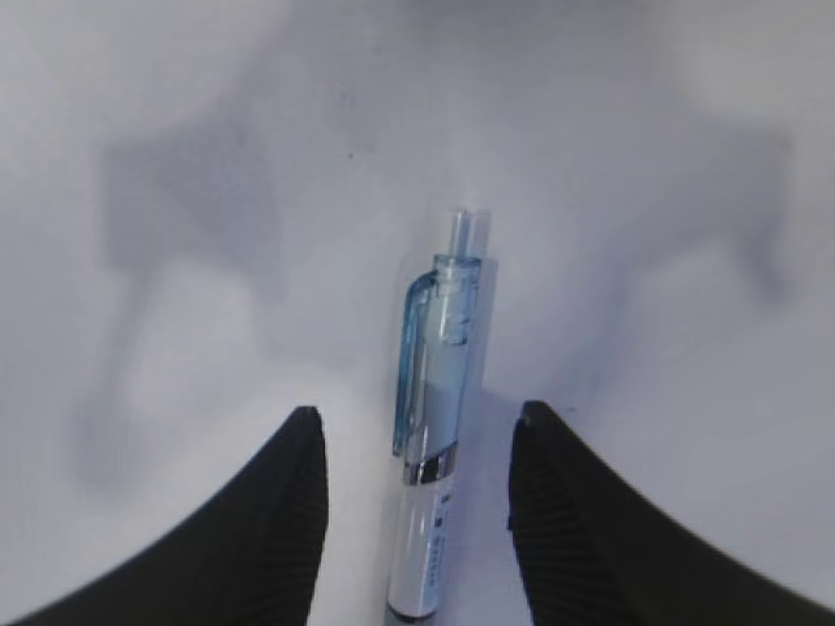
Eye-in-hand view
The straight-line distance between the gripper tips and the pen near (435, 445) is 2.6 centimetres.
